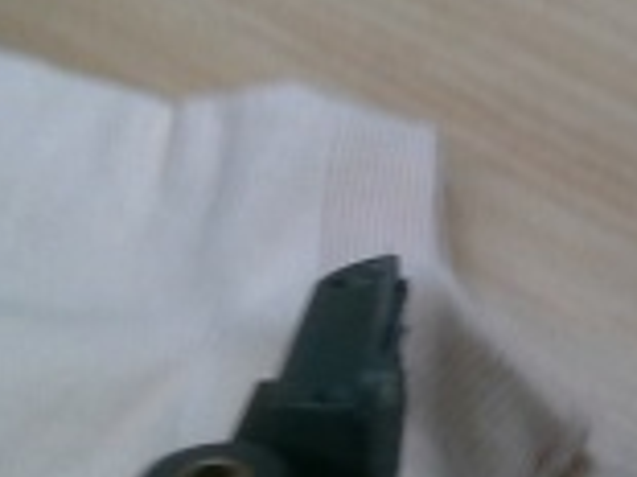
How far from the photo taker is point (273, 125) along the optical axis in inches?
5.69

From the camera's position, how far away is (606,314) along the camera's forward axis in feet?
0.43

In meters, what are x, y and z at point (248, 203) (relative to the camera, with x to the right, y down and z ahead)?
(-0.010, -0.005, 0.135)

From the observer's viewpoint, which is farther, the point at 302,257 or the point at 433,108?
the point at 433,108

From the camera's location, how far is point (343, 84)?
17.6 cm

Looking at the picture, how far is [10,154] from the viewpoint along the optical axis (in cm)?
17.5

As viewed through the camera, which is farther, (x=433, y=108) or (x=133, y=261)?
(x=433, y=108)

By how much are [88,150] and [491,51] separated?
7.6 cm

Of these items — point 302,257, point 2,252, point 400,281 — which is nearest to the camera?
point 400,281

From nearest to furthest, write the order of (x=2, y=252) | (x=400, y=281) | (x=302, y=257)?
(x=400, y=281) < (x=302, y=257) < (x=2, y=252)

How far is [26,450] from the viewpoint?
118 millimetres

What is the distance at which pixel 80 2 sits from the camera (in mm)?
214

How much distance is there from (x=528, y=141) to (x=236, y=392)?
7.4 centimetres

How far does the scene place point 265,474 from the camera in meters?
0.07

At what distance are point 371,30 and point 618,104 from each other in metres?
0.05

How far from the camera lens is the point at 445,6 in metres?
0.18

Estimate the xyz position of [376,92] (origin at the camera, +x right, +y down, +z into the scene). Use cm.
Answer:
(1.2, -2.8, 17.2)

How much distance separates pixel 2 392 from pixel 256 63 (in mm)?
87

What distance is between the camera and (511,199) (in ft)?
0.49

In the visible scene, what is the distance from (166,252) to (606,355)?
2.67 inches

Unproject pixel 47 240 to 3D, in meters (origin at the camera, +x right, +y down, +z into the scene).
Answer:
(-0.043, 0.001, 0.154)

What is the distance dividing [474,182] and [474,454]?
65 mm
